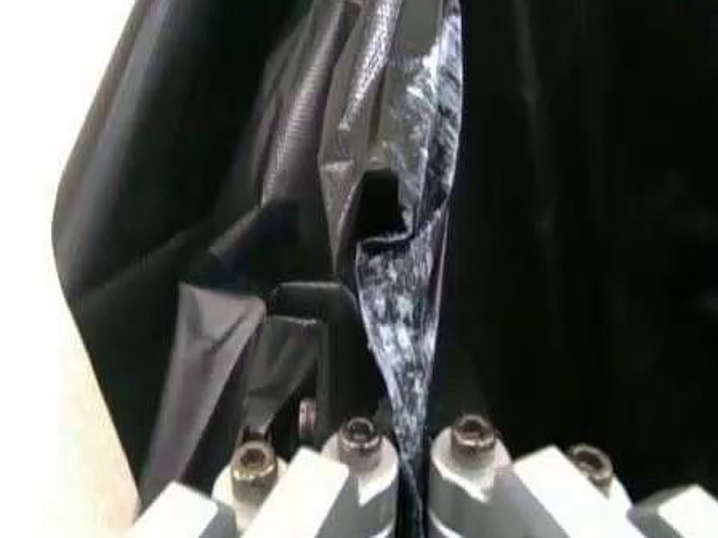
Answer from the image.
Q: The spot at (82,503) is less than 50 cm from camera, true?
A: yes
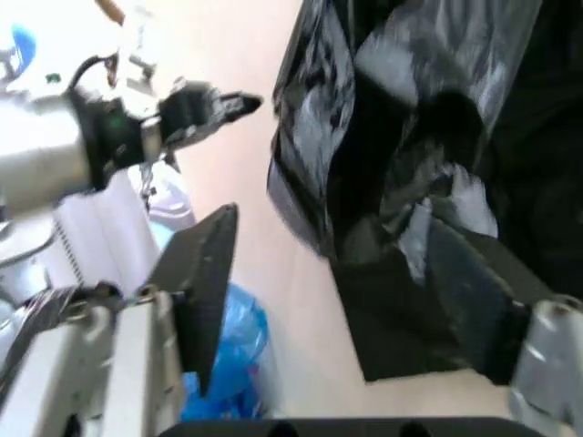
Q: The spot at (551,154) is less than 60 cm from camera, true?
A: yes
